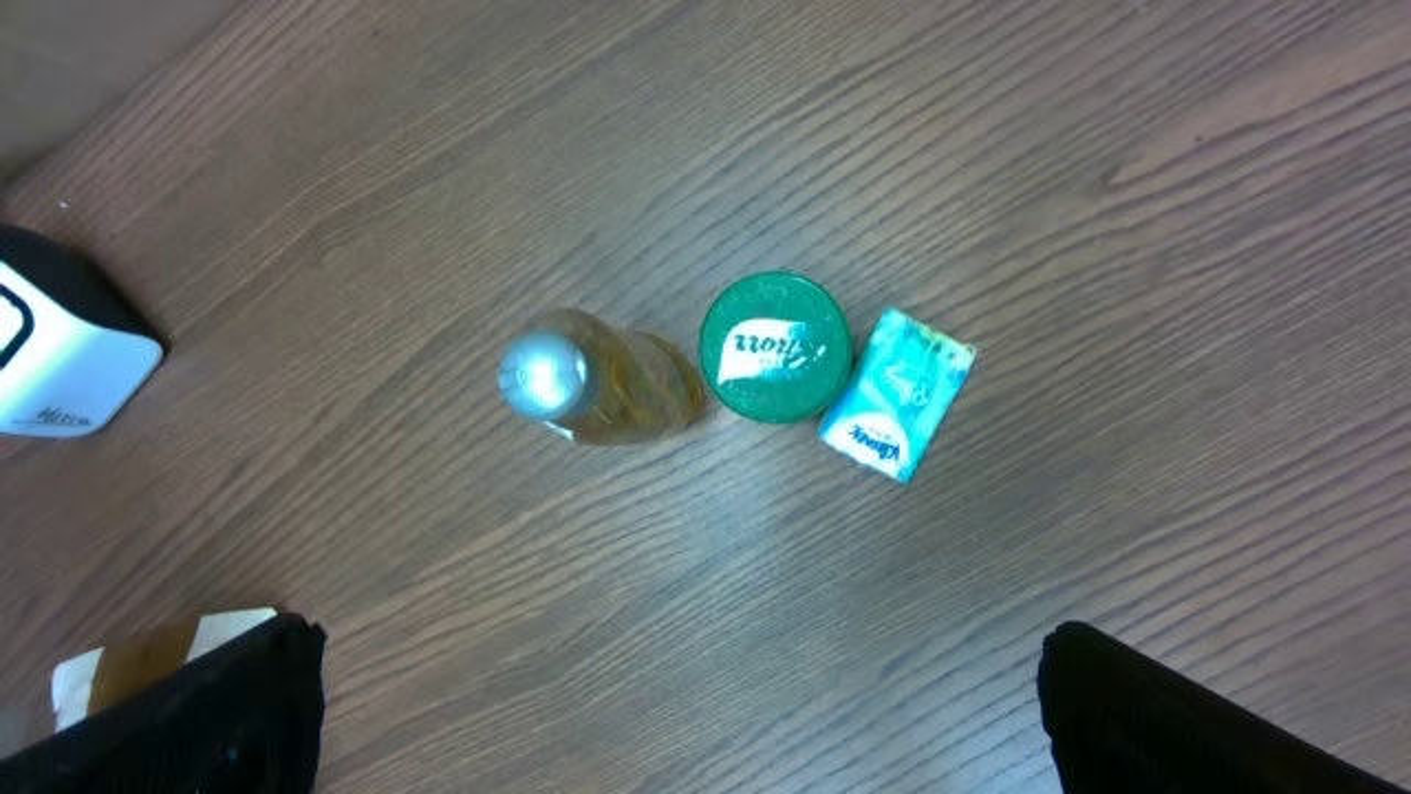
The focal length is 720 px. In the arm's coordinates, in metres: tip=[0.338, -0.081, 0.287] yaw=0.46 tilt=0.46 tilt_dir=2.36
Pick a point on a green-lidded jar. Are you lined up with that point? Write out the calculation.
Green-lidded jar: pixel (777, 340)
Going straight down, the gripper lands at: (788, 464)
Gap right in the picture: about -0.001 m
Gap up in the picture: about 0.059 m
Picture right, in the arm's axes = (cos(yaw), sin(yaw)) = (cos(0.46), sin(0.46)) = (0.896, 0.444)
Picture up, in the arm's axes = (-sin(yaw), cos(yaw)) = (-0.444, 0.896)
Move = gap right * picture right + gap up * picture up = -0.001 * (0.896, 0.444) + 0.059 * (-0.444, 0.896) = (-0.027, 0.052) m
Target = tip + move = (0.338, -0.081) + (-0.027, 0.052) = (0.311, -0.029) m
Length of the move = sqrt((-0.027)^2 + 0.052^2) = 0.059 m
Lined up (within 0.02 m)? 0.059 >= 0.02, so no
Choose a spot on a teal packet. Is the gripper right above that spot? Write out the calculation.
Teal packet: pixel (885, 417)
Going straight down, the gripper lands at: (788, 464)
Gap right in the picture: about 0.048 m
Gap up in the picture: about 0.025 m
Picture right, in the arm's axes = (cos(yaw), sin(yaw)) = (cos(0.46), sin(0.46)) = (0.896, 0.444)
Picture up, in the arm's axes = (-sin(yaw), cos(yaw)) = (-0.444, 0.896)
Move = gap right * picture right + gap up * picture up = 0.048 * (0.896, 0.444) + 0.025 * (-0.444, 0.896) = (0.032, 0.044) m
Target = tip + move = (0.338, -0.081) + (0.032, 0.044) = (0.370, -0.037) m
Length of the move = sqrt(0.032^2 + 0.044^2) = 0.054 m
Lined up (within 0.02 m)? 0.054 >= 0.02, so no
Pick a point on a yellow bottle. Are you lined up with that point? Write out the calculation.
Yellow bottle: pixel (596, 378)
Going straight down, the gripper lands at: (788, 464)
Gap right in the picture: about -0.058 m
Gap up in the picture: about 0.041 m
Picture right, in the arm's axes = (cos(yaw), sin(yaw)) = (cos(0.46), sin(0.46)) = (0.896, 0.444)
Picture up, in the arm's axes = (-sin(yaw), cos(yaw)) = (-0.444, 0.896)
Move = gap right * picture right + gap up * picture up = -0.058 * (0.896, 0.444) + 0.041 * (-0.444, 0.896) = (-0.070, 0.011) m
Target = tip + move = (0.338, -0.081) + (-0.070, 0.011) = (0.268, -0.070) m
Length of the move = sqrt((-0.070)^2 + 0.011^2) = 0.071 m
Lined up (within 0.02 m)? 0.071 >= 0.02, so no
